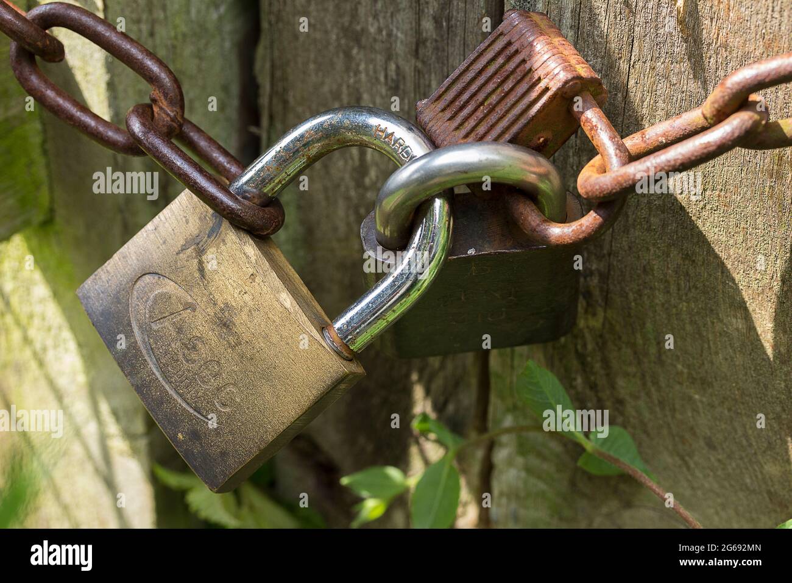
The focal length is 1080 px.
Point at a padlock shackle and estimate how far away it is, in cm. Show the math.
Location: (424, 232)
Edges: (321, 113), (403, 313)
Span in the image = sqrt((403 - 321)^2 + (313 - 113)^2) = 216 px
Actual span: about 4.6 cm
Depth = focal length * actual span / span in the image = 1080 * 4.6 / 216 = 23.0 cm
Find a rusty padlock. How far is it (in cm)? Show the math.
Location: (248, 310)
Edges: (153, 418), (417, 129)
Span in the image = sqrt((417 - 153)^2 + (418 - 129)^2) = 391 px
Actual span: about 8.7 cm
Depth = focal length * actual span / span in the image = 1080 * 8.7 / 391 = 24.0 cm
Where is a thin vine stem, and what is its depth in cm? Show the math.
Location: (597, 454)
Edges: (474, 437), (702, 527)
Span in the image = sqrt((702 - 474)^2 + (527 - 437)^2) = 245 px
Actual span: about 5.9 cm
Depth = focal length * actual span / span in the image = 1080 * 5.9 / 245 = 26.0 cm
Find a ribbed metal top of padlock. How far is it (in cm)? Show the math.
Location: (512, 88)
Edges: (422, 128), (582, 60)
Span in the image = sqrt((582 - 422)^2 + (128 - 60)^2) = 174 px
Actual span: about 3.6 cm
Depth = focal length * actual span / span in the image = 1080 * 3.6 / 174 = 22.3 cm
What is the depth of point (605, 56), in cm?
23.9
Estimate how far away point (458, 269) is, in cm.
23.7
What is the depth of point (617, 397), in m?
0.282
